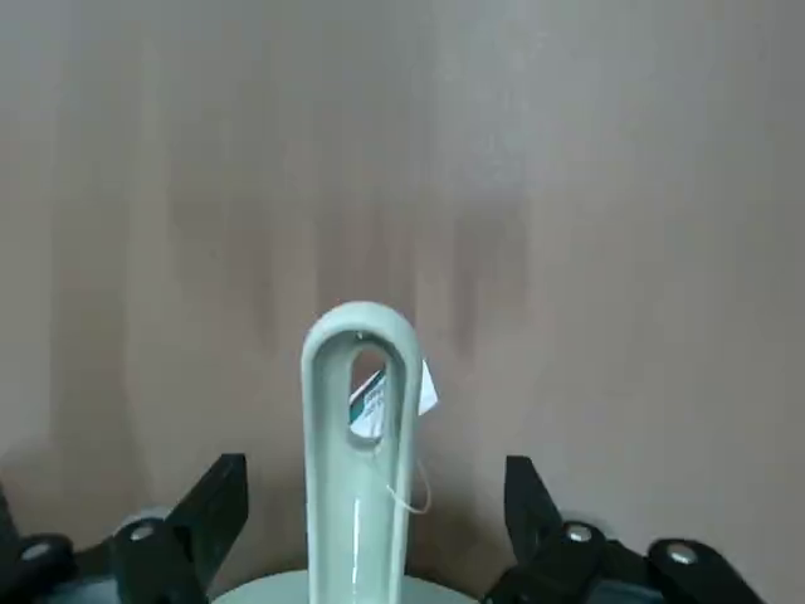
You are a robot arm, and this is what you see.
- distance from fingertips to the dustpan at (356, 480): 0.3 inches.
